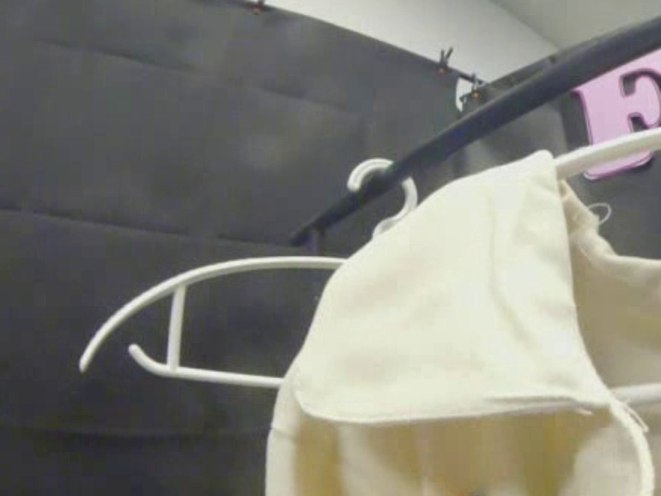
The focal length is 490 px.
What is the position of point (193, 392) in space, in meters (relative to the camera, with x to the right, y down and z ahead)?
(-0.263, 0.279, 0.819)

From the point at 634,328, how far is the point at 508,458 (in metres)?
0.060

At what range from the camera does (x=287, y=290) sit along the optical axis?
0.959 metres

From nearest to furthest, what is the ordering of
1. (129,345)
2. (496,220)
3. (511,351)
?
(511,351)
(496,220)
(129,345)

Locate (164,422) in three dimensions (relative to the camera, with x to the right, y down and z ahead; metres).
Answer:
(-0.318, 0.330, 0.777)

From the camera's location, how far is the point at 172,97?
3.233 feet

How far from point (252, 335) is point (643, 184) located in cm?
85.4

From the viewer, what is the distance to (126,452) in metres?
0.733

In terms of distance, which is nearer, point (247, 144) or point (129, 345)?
point (129, 345)

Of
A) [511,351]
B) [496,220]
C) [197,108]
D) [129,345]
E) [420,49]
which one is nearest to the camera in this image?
[511,351]

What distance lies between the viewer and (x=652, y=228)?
2.575 feet

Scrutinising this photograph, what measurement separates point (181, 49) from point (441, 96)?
80.2cm

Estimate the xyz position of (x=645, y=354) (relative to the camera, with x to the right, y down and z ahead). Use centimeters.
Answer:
(9.4, 3.9, 12.3)

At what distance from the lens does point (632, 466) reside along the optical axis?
0.073m

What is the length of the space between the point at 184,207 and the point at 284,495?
845 mm

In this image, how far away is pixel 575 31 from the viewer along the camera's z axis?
221.5cm

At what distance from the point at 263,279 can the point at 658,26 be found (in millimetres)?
847

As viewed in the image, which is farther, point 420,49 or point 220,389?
point 420,49

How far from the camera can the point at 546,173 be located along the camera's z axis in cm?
12.4

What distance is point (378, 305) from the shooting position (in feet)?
0.412

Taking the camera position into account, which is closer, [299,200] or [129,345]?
[129,345]

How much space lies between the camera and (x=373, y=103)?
1258mm

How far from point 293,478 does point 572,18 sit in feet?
9.154
